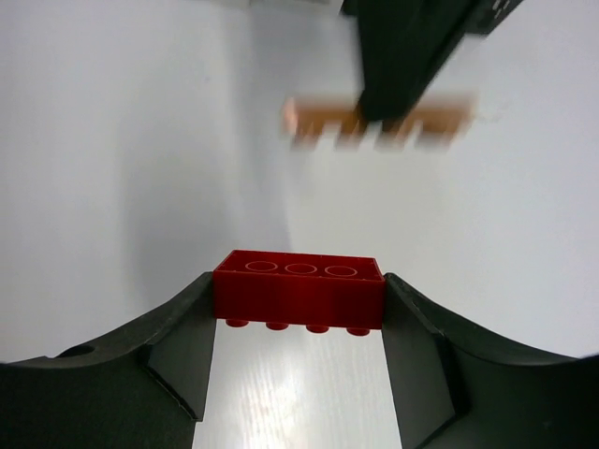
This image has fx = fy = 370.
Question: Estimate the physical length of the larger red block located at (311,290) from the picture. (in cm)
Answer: 6.1cm.

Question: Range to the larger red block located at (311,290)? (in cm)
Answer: 13.4cm.

